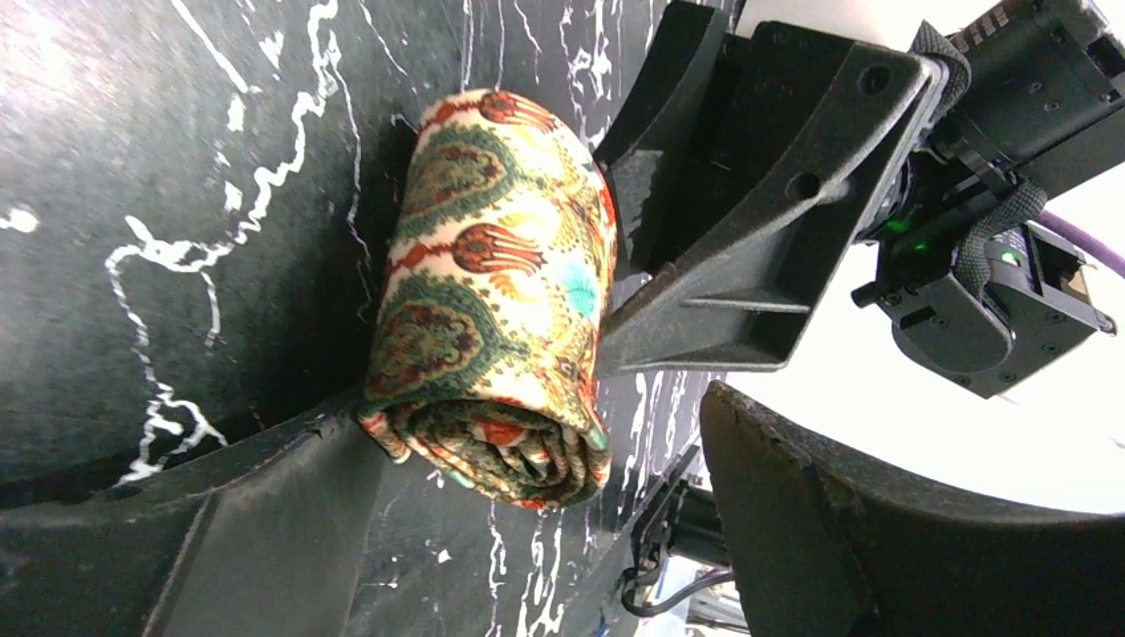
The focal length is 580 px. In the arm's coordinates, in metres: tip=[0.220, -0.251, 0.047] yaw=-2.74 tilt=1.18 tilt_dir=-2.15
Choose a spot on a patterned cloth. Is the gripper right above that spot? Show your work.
Patterned cloth: at (482, 388)
Spot straight below the gripper: (422, 364)
Error right in the picture ≈ -0.041 m (measured parallel to the ground, though from here the point appears right of the landing spot)
Error up in the picture ≈ 0.021 m (measured parallel to the ground, though from here the point appears below the landing spot)
Picture right, in the arm's axes = (cos(yaw), sin(yaw)) = (cos(-2.74), sin(-2.74)) = (-0.920, -0.391)
Picture up, in the arm's axes = (-sin(yaw), cos(yaw)) = (0.391, -0.920)
Move = error right × picture right + error up × picture up = -0.041 × (-0.920, -0.391) + 0.021 × (0.391, -0.920) = (0.046, -0.003) m
Target = tip + move = (0.220, -0.251) + (0.046, -0.003) = (0.266, -0.254) m
Length of the move = √(0.046² + (-0.003)²) = 0.046 m
Lined up (within 0.02 m)? 0.046 ≥ 0.02, so no
